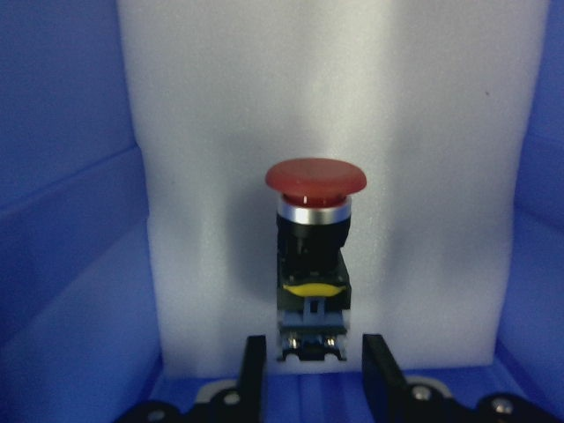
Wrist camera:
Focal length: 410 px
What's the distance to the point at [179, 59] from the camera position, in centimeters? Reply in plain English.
Seen from the camera, the point at [179, 59] lies at a depth of 16.9 cm.
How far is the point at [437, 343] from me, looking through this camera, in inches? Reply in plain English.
Looking through the camera, the point at [437, 343] is about 8.3 in away.
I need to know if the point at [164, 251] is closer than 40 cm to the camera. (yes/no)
yes
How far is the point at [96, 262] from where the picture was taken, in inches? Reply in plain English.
The distance from the camera to the point at [96, 262] is 5.6 in.
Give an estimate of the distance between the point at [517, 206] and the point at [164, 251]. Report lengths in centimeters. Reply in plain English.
Going straight from the point at [517, 206] to the point at [164, 251] covers 16.5 cm.
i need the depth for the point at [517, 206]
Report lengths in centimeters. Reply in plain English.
Along the camera's viewing axis, the point at [517, 206] is 18.6 cm out.
